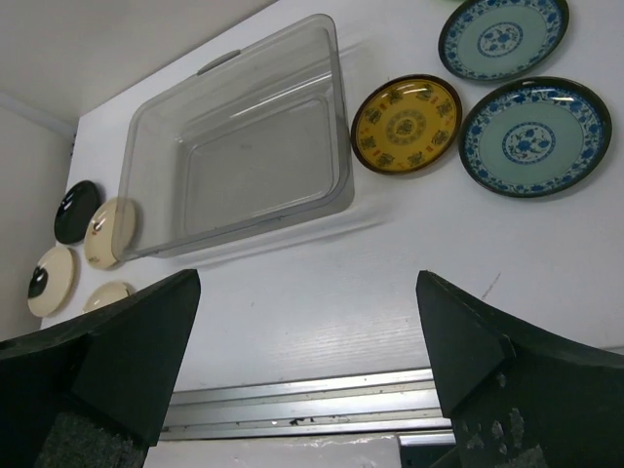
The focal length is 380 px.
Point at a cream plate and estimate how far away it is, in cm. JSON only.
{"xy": [51, 285], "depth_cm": 81.3}
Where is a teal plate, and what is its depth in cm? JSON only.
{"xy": [536, 136], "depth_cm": 43.8}
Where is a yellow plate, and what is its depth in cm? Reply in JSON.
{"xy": [406, 124], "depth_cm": 52.4}
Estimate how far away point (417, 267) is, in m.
0.460
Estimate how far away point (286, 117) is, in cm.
63.8
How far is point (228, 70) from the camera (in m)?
0.639
